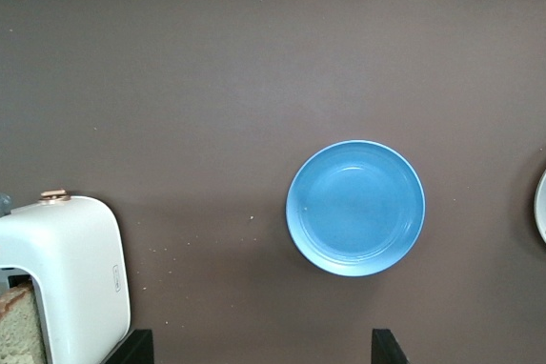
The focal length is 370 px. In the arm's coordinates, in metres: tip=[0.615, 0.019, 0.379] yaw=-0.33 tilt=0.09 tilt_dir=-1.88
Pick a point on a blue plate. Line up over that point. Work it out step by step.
Blue plate: at (356, 201)
Going straight down, the gripper lands at: (279, 191)
Offset right in the image ≈ 0.112 m
Offset up in the image ≈ -0.016 m
Image right, in the arm's axes = (cos(yaw), sin(yaw)) = (cos(-0.33), sin(-0.33)) = (0.946, -0.324)
Image up, in the arm's axes = (-sin(yaw), cos(yaw)) = (0.324, 0.946)
Move = offset right × image right + offset up × image up = 0.112 × (0.946, -0.324) + (-0.016) × (0.324, 0.946) = (0.101, -0.051) m
Target = tip + move = (0.615, 0.019) + (0.101, -0.051) = (0.716, -0.032) m
Length of the move = √(0.101² + (-0.051)²) = 0.113 m
Already lined up (within 0.02 m)? 0.113 ≥ 0.02, so no
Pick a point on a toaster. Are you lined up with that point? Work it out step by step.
Toaster: at (58, 243)
Going straight down, the gripper lands at: (279, 191)
Offset right in the image ≈ -0.240 m
Offset up in the image ≈ -0.026 m
Image right, in the arm's axes = (cos(yaw), sin(yaw)) = (cos(-0.33), sin(-0.33)) = (0.946, -0.324)
Image up, in the arm's axes = (-sin(yaw), cos(yaw)) = (0.324, 0.946)
Move = offset right × image right + offset up × image up = -0.240 × (0.946, -0.324) + (-0.026) × (0.324, 0.946) = (-0.235, 0.053) m
Target = tip + move = (0.615, 0.019) + (-0.235, 0.053) = (0.380, 0.072) m
Length of the move = √((-0.235)² + 0.053²) = 0.241 m
Lined up (within 0.02 m)? 0.241 ≥ 0.02, so no
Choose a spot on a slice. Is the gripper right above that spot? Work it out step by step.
Slice: at (11, 349)
Going straight down, the gripper lands at: (279, 191)
Offset right in the image ≈ -0.266 m
Offset up in the image ≈ -0.119 m
Image right, in the arm's axes = (cos(yaw), sin(yaw)) = (cos(-0.33), sin(-0.33)) = (0.946, -0.324)
Image up, in the arm's axes = (-sin(yaw), cos(yaw)) = (0.324, 0.946)
Move = offset right × image right + offset up × image up = -0.266 × (0.946, -0.324) + (-0.119) × (0.324, 0.946) = (-0.290, -0.026) m
Target = tip + move = (0.615, 0.019) + (-0.290, -0.026) = (0.325, -0.007) m
Length of the move = √((-0.290)² + (-0.026)²) = 0.291 m
Lined up (within 0.02 m)? 0.291 ≥ 0.02, so no
